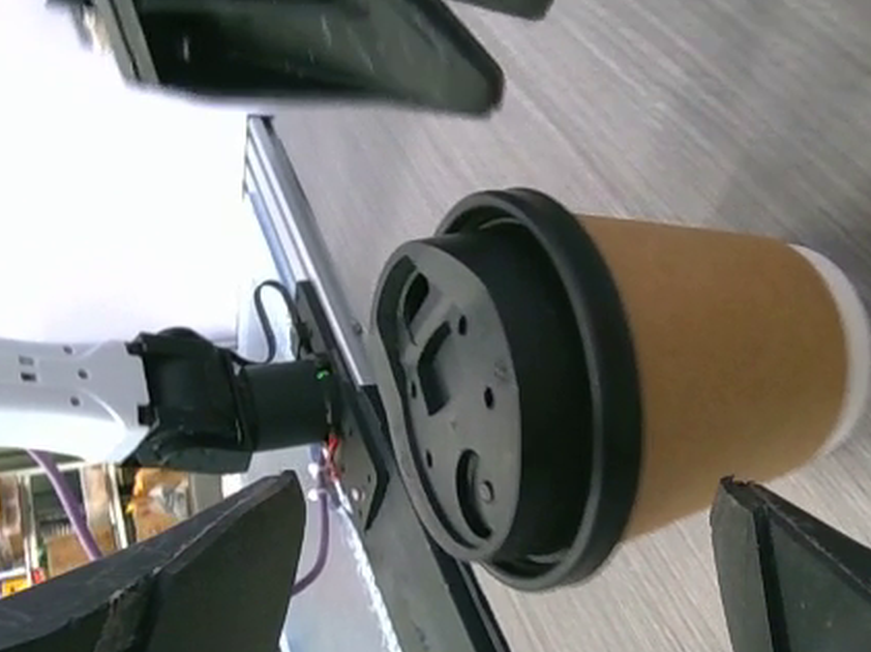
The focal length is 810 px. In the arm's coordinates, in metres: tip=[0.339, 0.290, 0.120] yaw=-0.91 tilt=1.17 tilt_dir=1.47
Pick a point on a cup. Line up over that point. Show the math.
Cup: pixel (586, 369)
Where the gripper would land: (528, 494)
Offset right in the picture ~ 0.004 m
Offset up in the picture ~ 0.023 m
Picture right, in the arm's axes = (cos(yaw), sin(yaw)) = (cos(-0.91), sin(-0.91)) = (0.614, -0.790)
Picture up, in the arm's axes = (-sin(yaw), cos(yaw)) = (0.790, 0.614)
Move = offset right * picture right + offset up * picture up = 0.004 * (0.614, -0.790) + 0.023 * (0.790, 0.614) = (0.021, 0.011) m
New position = tip + move = (0.339, 0.290) + (0.021, 0.011) = (0.360, 0.301) m
Length of the move = sqrt(0.021**2 + 0.011**2) = 0.024 m
Lined up to begin with (within 0.02 m)? 0.024 >= 0.02, so no
